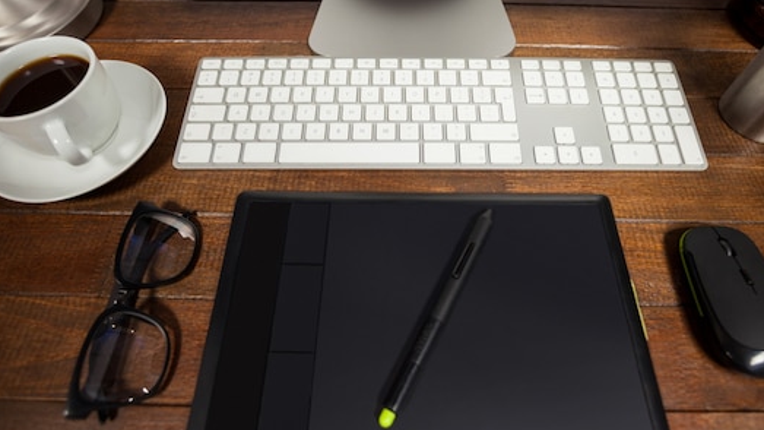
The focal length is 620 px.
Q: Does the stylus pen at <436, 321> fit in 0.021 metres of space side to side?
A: Yes
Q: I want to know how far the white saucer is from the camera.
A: 0.457 metres
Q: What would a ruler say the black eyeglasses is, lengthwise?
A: 0.141 metres
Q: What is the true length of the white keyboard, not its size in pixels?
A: 0.393 metres
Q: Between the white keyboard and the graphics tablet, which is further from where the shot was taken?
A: The white keyboard
